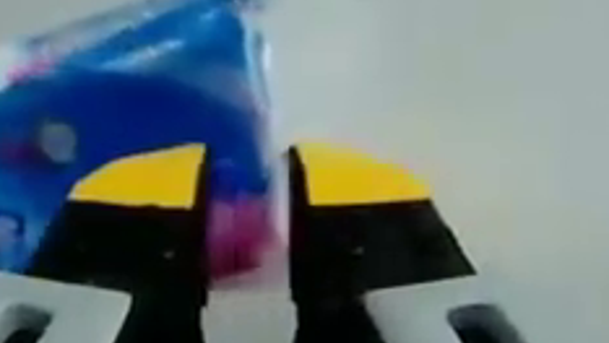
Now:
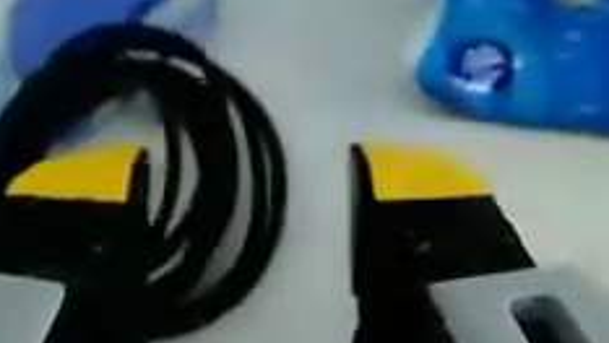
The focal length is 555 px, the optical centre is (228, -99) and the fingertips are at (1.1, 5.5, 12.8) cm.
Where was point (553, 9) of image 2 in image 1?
[47, 173]
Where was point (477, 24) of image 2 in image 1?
out of view
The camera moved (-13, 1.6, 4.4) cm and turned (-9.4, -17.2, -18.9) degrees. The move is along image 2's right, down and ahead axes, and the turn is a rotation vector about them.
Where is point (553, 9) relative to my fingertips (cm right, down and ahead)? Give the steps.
In image 1: (47, 173)
Lens distortion: too large to triangulate
Estimated depth ~ 14.5 cm
Right of the camera ~ 9.8 cm
Down from the camera ~ 3.3 cm
From the fingertips = (right, down, depth) - fingertips = (9.8, 3.3, 14.5) - (1.1, 5.5, 12.8) = (8.7, -2.2, 1.7) cm
Would the fingertips close on that exact spot? no
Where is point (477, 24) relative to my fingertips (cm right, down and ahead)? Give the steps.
In image 1: out of view, so can't triangulate
Estimated depth ~ 15.1 cm
Right of the camera ~ 7.5 cm
Down from the camera ~ 3.7 cm
From the fingertips = (right, down, depth) - fingertips = (7.5, 3.7, 15.1) - (1.1, 5.5, 12.8) = (6.4, -1.8, 2.3) cm
Would the fingertips close on that exact spot? no
